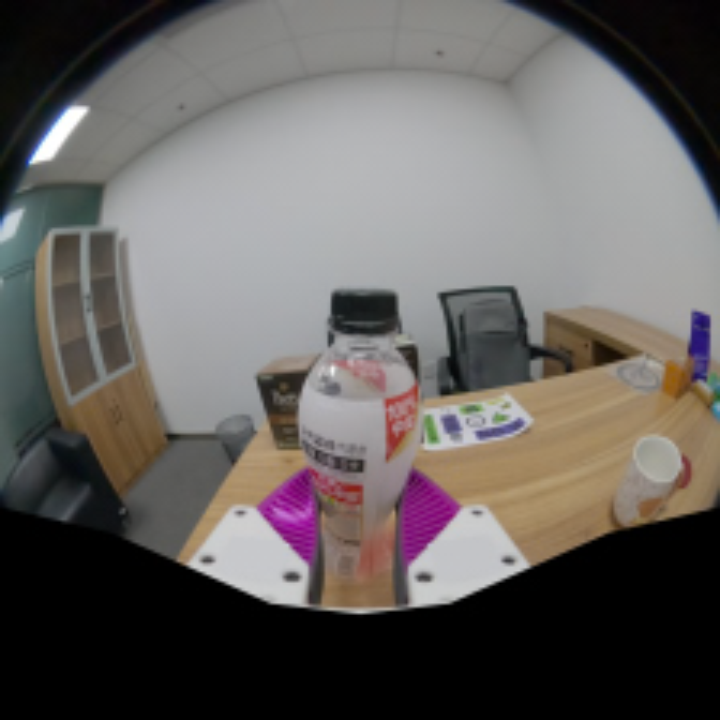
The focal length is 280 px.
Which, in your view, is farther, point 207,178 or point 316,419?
point 207,178

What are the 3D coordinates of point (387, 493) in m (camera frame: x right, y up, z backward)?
(0.011, -0.057, -0.109)

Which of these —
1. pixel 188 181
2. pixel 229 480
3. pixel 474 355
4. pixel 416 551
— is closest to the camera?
pixel 416 551

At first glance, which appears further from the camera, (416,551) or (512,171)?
(512,171)

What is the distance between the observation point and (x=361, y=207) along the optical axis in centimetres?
146.1

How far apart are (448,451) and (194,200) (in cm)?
206.4

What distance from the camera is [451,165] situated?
1.347m

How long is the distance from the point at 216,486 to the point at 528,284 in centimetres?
230.7

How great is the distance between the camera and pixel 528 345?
118.1 centimetres

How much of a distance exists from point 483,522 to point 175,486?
1946 mm

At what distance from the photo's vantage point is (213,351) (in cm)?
174.8

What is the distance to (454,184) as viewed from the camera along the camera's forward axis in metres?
1.387

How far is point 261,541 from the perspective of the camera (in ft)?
0.250

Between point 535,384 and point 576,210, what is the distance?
58.23 inches

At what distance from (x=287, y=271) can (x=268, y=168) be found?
71.5 cm

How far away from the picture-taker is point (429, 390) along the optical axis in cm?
162.2

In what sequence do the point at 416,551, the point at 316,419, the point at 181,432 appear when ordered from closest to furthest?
1. the point at 416,551
2. the point at 316,419
3. the point at 181,432

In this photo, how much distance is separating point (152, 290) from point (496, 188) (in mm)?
2500

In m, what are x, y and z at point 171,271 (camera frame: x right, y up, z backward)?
(-1.342, 0.622, -1.596)

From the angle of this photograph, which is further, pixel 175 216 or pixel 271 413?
pixel 175 216

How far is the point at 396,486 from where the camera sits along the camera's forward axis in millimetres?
110

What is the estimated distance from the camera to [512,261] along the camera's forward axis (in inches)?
58.86

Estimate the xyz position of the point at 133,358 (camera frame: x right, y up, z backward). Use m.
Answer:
(-1.776, 0.005, -1.651)
